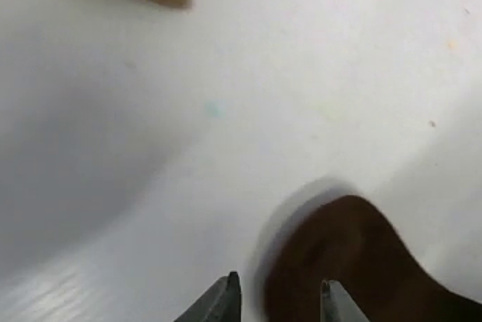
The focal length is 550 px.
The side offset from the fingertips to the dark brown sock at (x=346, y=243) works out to 3 centimetres to the right.
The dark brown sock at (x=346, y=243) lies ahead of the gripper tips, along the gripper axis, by 9 centimetres.
